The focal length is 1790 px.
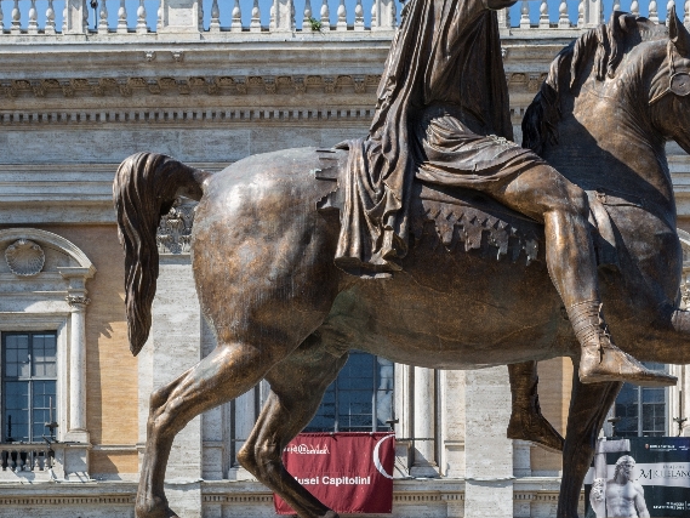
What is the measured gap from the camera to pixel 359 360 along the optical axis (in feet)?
89.7

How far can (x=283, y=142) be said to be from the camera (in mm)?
26848

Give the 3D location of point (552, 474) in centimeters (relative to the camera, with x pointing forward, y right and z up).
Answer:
(2639, 306, -319)

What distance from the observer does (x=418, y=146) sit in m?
7.11

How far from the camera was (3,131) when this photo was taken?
89.4ft

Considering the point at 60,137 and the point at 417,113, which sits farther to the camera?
the point at 60,137

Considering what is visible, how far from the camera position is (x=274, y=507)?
26.7 metres

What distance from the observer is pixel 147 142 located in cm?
2701

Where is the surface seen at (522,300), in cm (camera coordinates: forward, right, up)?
(695, 69, -16)

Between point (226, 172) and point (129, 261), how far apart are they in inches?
21.7

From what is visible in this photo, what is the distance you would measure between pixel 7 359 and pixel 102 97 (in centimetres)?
427

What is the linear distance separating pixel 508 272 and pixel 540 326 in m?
0.26

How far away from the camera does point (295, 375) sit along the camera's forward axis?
293 inches

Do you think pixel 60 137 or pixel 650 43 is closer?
pixel 650 43

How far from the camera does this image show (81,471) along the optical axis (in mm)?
26920

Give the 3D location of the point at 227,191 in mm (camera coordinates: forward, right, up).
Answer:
(7246, -475, 274)

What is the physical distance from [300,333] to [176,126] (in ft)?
66.2

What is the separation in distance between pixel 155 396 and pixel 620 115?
2.17 metres

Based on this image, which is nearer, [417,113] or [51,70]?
[417,113]

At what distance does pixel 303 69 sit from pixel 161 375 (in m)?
4.96

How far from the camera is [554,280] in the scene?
668 cm
